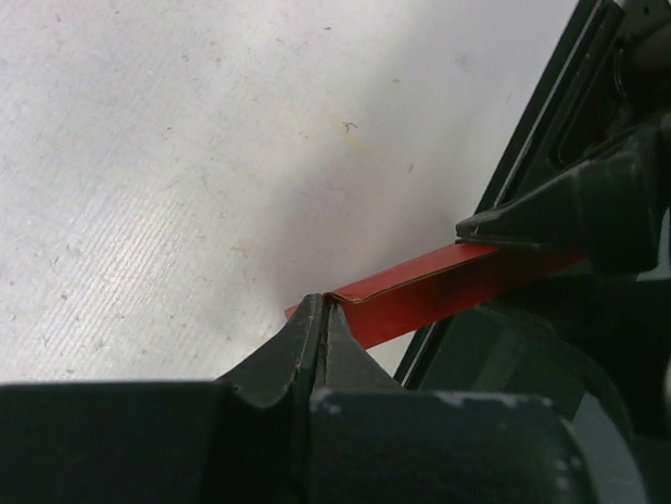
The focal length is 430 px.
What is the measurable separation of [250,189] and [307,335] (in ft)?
0.531

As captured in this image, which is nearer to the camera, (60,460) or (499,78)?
(60,460)

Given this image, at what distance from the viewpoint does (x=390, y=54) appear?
0.277 metres

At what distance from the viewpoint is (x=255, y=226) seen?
252mm

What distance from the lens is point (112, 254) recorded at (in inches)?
9.05

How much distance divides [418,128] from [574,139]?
123 mm

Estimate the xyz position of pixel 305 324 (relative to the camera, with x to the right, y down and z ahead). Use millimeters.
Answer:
(-8, 19, 114)

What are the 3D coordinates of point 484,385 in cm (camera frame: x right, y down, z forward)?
(10.5, 9.3, 29.6)

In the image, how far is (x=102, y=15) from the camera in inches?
9.00

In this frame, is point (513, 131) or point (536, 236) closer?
point (536, 236)

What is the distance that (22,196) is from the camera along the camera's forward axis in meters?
0.218

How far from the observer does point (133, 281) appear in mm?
233

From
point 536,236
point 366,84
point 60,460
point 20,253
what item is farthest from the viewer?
point 366,84

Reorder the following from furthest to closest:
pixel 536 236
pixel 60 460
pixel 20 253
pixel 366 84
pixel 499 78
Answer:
pixel 499 78 > pixel 366 84 > pixel 20 253 > pixel 536 236 > pixel 60 460

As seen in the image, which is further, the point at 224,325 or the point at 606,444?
the point at 606,444

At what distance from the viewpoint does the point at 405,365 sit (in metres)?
0.280

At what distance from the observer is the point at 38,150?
0.721 feet

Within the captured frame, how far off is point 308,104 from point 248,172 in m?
0.056

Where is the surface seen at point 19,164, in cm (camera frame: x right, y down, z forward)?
(-16.2, -4.5, 21.7)

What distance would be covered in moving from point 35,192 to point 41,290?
5.1 cm

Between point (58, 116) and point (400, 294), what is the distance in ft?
0.658

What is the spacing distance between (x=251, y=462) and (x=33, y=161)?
234 millimetres

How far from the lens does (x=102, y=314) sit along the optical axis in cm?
22.8
